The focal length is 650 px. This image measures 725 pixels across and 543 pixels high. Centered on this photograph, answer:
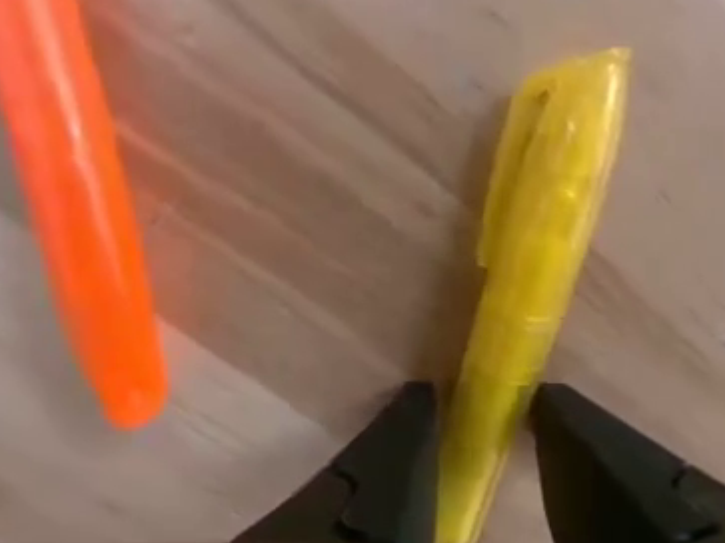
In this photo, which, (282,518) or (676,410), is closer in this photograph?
(282,518)

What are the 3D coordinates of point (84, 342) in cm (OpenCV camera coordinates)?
(-3.5, 0.9, 8.6)

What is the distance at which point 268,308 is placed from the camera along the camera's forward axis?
0.318 feet

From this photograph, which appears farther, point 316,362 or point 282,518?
point 316,362

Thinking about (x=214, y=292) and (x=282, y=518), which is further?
(x=214, y=292)

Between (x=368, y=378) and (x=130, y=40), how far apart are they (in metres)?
0.056

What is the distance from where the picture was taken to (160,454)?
0.347ft

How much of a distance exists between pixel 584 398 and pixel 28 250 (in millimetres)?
81

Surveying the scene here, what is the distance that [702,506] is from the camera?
0.061m

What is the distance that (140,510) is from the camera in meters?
0.110

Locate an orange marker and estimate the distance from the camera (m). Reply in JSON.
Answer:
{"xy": [60, 166], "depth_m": 0.077}

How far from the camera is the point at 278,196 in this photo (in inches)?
3.59

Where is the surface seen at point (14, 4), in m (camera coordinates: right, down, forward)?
(-0.036, -0.028, 0.072)

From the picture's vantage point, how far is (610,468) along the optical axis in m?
0.070

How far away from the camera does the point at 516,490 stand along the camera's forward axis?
10.7 cm

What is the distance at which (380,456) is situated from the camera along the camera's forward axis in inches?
3.03

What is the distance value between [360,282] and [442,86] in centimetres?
3.0

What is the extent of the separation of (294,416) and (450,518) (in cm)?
2.9
